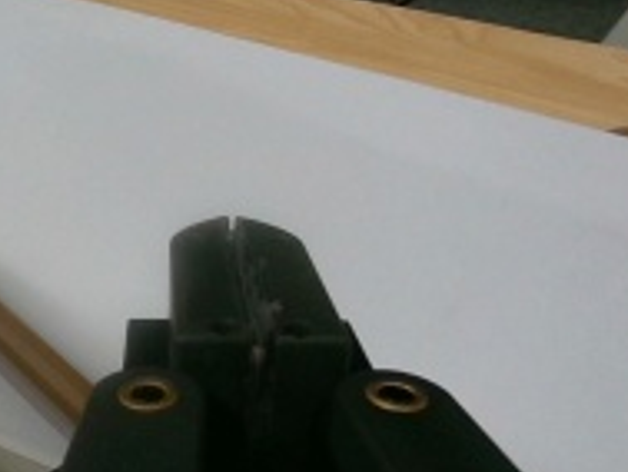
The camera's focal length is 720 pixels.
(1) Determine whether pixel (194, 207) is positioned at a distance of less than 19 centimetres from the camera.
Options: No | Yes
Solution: No
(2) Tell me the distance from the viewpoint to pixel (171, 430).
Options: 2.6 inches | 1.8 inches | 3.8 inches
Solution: 2.6 inches
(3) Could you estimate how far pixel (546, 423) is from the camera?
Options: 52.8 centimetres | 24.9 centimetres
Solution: 24.9 centimetres
